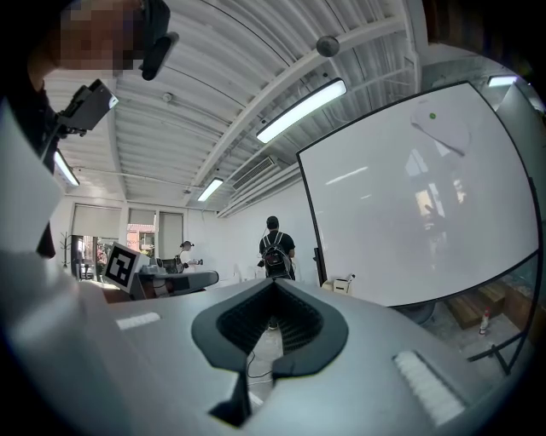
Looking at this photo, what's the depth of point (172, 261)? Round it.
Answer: 3.1 m.
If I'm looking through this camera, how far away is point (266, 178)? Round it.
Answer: 2.7 m.
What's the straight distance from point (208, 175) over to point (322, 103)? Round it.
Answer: 2.5 m.
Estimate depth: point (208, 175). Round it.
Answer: 2.6 m.
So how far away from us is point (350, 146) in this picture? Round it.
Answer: 0.5 m.
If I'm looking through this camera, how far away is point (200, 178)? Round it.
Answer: 2.4 m.
